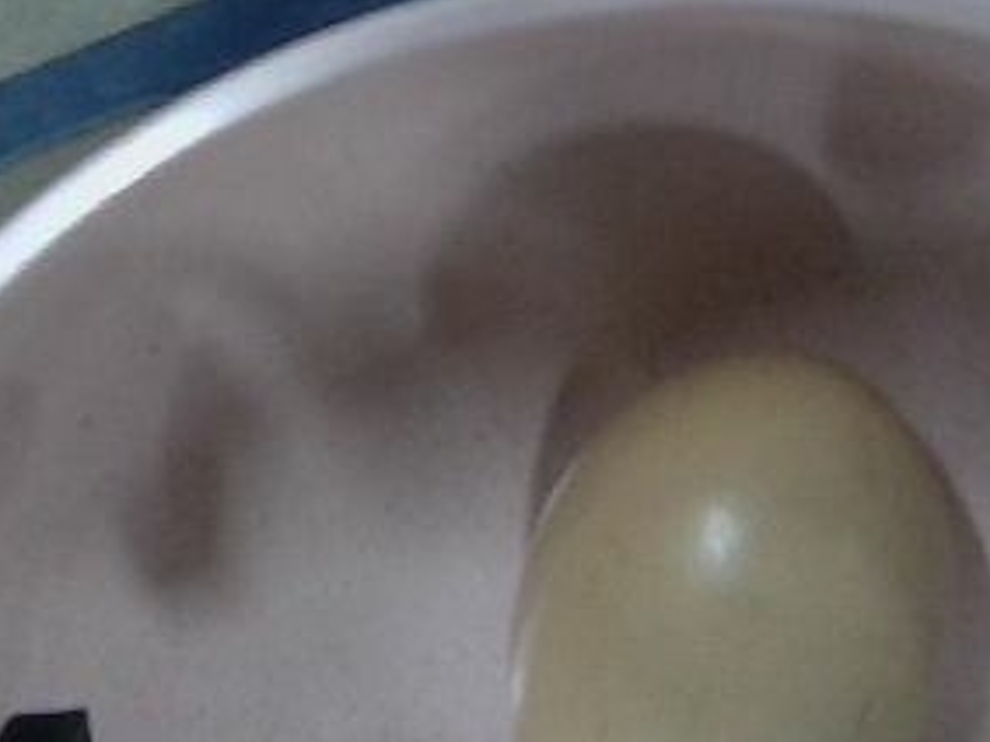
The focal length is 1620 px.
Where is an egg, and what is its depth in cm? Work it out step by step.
Location: (739, 565)
Edge pixels: (518, 599), (938, 655)
Apparent size = √((938 − 518)² + (655 − 599)²) = 424 px
Actual size ≈ 4.2 cm
Depth = focal length × actual size / apparent size = 1620 × 4.2 / 424 = 16.0 cm
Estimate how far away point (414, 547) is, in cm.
18.1
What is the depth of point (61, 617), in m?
0.163
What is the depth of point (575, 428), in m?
0.180
